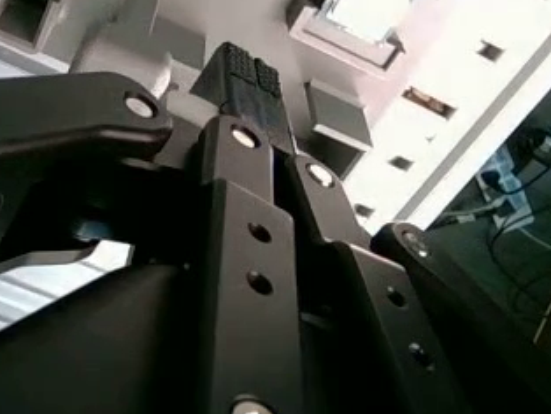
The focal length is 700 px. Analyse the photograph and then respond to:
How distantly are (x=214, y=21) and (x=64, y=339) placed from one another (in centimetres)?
29.2

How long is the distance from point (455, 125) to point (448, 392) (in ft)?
1.080

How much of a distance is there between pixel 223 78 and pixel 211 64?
0.51 inches

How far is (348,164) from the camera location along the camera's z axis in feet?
1.178

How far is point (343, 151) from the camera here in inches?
14.42

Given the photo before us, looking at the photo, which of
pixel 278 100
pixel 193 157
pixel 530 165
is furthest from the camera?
pixel 530 165

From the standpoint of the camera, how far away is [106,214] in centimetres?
11.0

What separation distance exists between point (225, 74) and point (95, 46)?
0.214 ft

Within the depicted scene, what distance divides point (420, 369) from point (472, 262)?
5.162 feet

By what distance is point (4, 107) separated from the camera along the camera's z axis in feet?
0.304

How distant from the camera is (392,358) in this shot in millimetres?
88

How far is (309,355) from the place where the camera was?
0.306 ft

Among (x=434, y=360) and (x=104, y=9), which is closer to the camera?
(x=434, y=360)

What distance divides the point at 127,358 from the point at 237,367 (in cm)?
1.2

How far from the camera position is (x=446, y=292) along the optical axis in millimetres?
119

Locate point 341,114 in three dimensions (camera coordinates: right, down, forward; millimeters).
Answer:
(33, -47, 358)

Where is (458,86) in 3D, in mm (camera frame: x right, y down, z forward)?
(99, -65, 384)

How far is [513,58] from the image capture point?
0.376m

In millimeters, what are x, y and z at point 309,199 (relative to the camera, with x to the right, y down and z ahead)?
(6, -2, 123)

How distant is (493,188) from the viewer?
4.792ft

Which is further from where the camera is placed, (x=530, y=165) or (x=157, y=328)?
(x=530, y=165)

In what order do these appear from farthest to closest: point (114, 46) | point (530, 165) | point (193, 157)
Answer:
1. point (530, 165)
2. point (114, 46)
3. point (193, 157)
